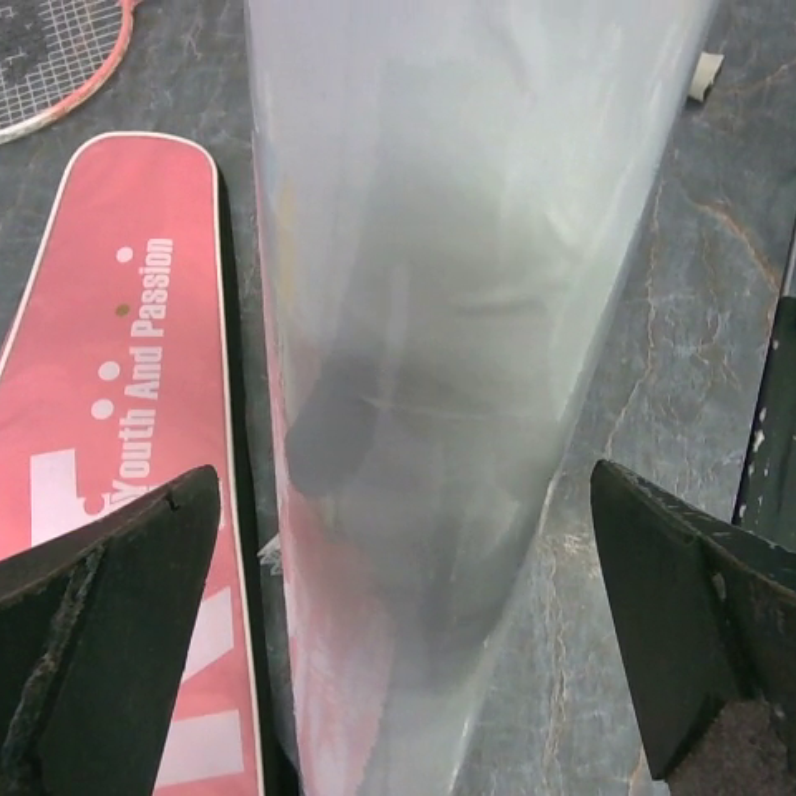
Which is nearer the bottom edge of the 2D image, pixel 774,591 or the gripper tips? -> pixel 774,591
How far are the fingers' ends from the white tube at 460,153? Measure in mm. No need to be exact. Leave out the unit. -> 82
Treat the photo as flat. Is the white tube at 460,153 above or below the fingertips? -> above
